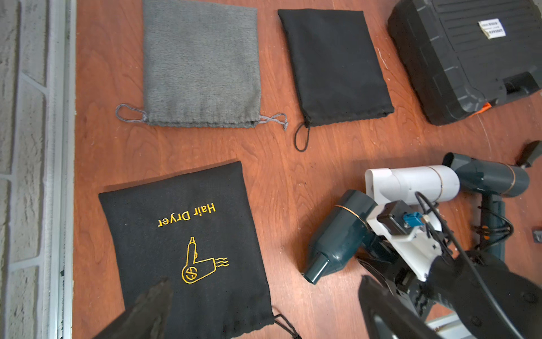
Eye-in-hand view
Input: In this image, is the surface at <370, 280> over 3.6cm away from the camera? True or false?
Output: True.
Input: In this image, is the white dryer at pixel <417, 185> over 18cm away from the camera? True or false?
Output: True.
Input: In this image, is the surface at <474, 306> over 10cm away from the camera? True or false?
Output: True.
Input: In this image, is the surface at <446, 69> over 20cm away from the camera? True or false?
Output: True.
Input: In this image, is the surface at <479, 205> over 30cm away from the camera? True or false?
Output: True.
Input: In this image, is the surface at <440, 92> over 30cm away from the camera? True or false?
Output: True.
